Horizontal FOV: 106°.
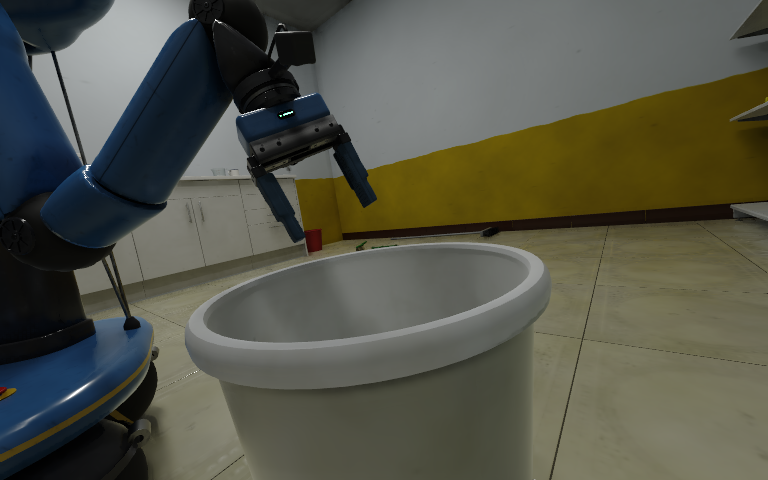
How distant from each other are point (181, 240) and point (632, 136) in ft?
12.044

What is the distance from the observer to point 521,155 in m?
2.795

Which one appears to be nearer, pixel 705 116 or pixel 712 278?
pixel 712 278

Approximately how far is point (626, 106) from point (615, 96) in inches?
4.51

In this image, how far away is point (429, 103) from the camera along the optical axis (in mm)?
3271

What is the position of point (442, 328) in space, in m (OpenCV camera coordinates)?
(0.033, 0.050, 0.166)

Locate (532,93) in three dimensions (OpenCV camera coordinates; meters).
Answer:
(1.337, -1.319, 2.648)

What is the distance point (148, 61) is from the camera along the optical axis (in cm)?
273.9

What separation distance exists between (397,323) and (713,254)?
1.738 m

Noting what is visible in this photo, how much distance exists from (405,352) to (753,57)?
10.310ft

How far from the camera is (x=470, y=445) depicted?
19.8 centimetres

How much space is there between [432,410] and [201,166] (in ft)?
11.684

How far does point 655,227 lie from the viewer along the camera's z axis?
213.6cm

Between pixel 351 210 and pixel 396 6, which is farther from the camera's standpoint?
pixel 351 210

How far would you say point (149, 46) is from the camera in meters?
2.750

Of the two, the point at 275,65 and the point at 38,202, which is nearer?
the point at 275,65

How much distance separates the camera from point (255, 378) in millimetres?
169

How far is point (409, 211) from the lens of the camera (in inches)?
145.61

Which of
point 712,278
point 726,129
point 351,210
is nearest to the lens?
point 712,278

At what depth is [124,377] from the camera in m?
0.438

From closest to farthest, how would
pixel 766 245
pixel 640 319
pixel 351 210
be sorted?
pixel 640 319 → pixel 766 245 → pixel 351 210

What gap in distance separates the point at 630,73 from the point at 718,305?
2.157 metres

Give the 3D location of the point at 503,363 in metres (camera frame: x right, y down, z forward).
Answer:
(0.083, 0.086, 0.205)
